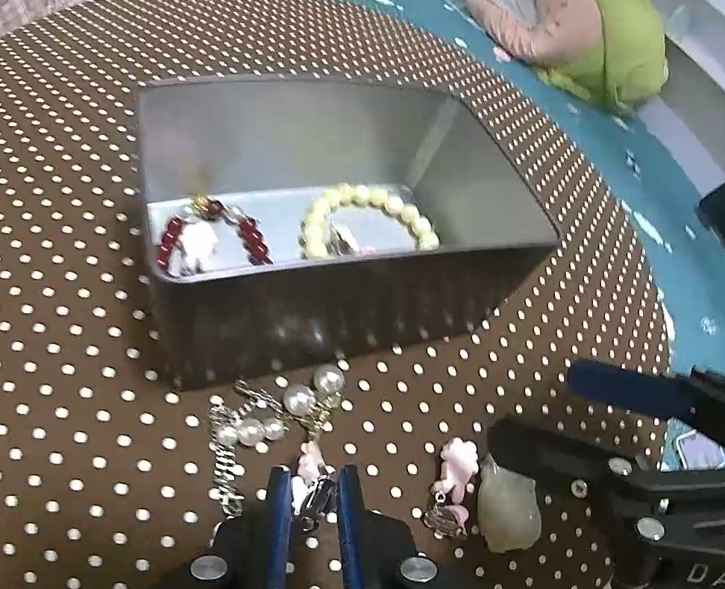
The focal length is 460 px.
Prompt: Distance, pixel (59, 262) to pixel (92, 555) in meters? Reply in plain English.
Response: Approximately 0.122 m.

Prompt: Along the optical axis, what's the offset from pixel (59, 262) to pixel (102, 191) in meters? Reply in plain English.
Response: About 0.025 m further away.

Prompt: I'm wondering how far pixel (647, 63) is from pixel (102, 191). Give it in meters. Reply in plain English.
Response: Around 1.607 m.

Prompt: Of pixel (113, 523) and pixel (647, 63), which has the smaller depth? Reply in plain English.
Response: Going with pixel (113, 523).

Prompt: Find which of pixel (92, 555) and pixel (322, 207) lies farther from the camera. Reply in plain English.
Response: That would be pixel (322, 207).

